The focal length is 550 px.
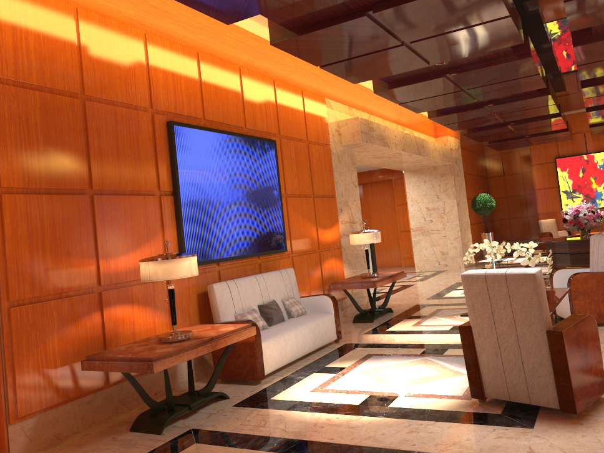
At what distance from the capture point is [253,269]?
6498 millimetres

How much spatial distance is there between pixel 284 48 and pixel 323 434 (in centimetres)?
381

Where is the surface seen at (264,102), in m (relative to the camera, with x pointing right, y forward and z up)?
(-0.49, 7.09, 1.60)

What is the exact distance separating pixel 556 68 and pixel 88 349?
35.1 feet

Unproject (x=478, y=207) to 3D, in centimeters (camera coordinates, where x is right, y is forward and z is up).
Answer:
(514, 1618, 56)

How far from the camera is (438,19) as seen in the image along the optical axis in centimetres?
534

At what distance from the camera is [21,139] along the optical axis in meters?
4.02

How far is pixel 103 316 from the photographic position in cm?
454

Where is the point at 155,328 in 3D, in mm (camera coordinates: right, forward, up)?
(-1327, 5040, -923)

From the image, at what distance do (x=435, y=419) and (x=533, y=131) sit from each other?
39.2 ft

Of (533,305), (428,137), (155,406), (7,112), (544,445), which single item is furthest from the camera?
(428,137)

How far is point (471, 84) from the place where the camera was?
8190mm

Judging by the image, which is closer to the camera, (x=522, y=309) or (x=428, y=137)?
(x=522, y=309)

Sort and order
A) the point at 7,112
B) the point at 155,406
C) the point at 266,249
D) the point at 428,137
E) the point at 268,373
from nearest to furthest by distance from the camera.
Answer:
the point at 7,112 → the point at 155,406 → the point at 268,373 → the point at 266,249 → the point at 428,137

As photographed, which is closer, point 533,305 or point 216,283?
point 533,305

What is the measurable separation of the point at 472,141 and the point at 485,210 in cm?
372

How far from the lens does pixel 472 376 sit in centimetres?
401

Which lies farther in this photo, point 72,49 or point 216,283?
point 216,283

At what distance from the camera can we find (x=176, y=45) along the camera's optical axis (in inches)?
223

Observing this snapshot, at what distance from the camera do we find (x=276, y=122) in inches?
287

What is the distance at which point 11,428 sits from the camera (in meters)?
3.83

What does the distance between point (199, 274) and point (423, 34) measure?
341cm

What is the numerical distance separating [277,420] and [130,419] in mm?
1268
